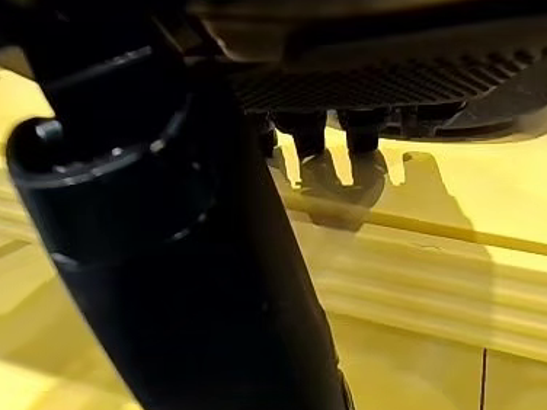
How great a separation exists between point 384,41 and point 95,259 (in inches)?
1.84

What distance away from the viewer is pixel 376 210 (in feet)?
0.539

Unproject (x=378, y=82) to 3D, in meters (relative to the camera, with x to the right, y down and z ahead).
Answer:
(0.018, -0.021, 0.076)

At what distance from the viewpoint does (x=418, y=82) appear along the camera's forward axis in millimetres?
76

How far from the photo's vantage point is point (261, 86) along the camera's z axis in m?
0.076

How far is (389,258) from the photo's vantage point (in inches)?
6.20

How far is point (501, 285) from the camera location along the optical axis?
145 millimetres

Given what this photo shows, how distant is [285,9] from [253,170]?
21 millimetres

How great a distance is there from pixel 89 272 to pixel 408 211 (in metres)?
0.130

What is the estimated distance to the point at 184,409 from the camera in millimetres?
65

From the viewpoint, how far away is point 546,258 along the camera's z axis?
0.141 meters

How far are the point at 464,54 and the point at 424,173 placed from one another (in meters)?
0.127

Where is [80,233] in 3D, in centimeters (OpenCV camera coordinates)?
(-2.3, 0.4, 5.6)

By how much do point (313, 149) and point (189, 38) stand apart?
0.121 m

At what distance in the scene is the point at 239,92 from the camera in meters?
0.076

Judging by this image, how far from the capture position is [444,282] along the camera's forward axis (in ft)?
0.502

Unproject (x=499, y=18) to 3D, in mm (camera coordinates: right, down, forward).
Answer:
(29, -23, 56)
